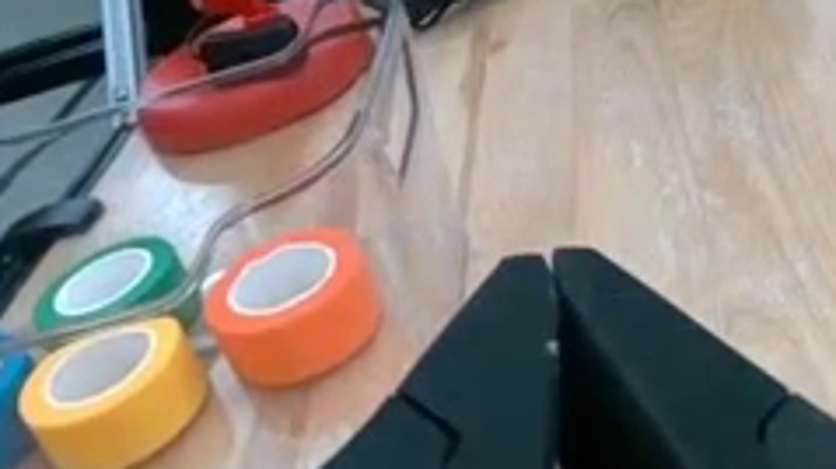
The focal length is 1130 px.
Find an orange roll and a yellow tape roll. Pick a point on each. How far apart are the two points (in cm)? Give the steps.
Orange roll: pixel (295, 306), depth ~ 39.9 cm
Yellow tape roll: pixel (117, 390), depth ~ 39.0 cm
Difference in the image plane ~ 6.7 cm
Depth difference = 39.9 - 39.0 = 0.9 cm
Straight-line distance = sqrt(difference in the image plane**2 + depth difference**2) = sqrt(6.7**2 + 0.9**2) = 6.8 cm
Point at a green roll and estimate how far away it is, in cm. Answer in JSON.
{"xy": [131, 271], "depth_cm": 46.9}
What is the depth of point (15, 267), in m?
0.577
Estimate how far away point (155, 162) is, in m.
0.632
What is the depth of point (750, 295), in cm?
35.8
